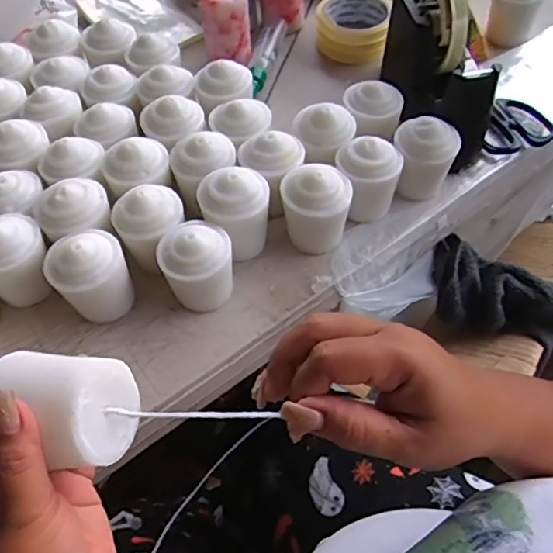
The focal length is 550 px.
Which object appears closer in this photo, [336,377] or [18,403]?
[18,403]

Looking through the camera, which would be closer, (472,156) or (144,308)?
(144,308)

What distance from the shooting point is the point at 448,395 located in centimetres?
25.3

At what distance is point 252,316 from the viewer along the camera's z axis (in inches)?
17.93

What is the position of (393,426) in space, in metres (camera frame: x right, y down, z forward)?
(0.054, 0.070, 0.254)

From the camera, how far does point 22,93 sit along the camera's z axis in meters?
0.550

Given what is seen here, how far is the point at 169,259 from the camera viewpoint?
1.369 ft

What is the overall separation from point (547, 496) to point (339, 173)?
0.936ft

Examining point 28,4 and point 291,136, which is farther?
point 28,4

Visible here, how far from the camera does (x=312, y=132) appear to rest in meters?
0.492

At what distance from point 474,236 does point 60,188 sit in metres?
0.485

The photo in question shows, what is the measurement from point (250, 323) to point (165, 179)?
5.81 inches

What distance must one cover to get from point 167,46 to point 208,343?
33.8 centimetres

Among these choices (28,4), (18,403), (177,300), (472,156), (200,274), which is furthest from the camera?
(28,4)

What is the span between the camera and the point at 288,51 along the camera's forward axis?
675 millimetres

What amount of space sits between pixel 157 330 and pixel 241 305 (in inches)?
2.84

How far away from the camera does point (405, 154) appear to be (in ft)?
1.570

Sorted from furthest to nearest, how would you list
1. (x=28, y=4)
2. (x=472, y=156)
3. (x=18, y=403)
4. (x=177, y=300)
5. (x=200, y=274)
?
(x=28, y=4) → (x=472, y=156) → (x=177, y=300) → (x=200, y=274) → (x=18, y=403)

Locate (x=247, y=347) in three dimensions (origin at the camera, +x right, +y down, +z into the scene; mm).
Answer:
(-23, 58, 445)

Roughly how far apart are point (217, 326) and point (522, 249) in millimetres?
409

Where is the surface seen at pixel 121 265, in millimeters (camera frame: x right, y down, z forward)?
(-121, -8, 433)

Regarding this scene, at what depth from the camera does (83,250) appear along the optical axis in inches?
16.22

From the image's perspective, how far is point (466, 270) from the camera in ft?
1.915
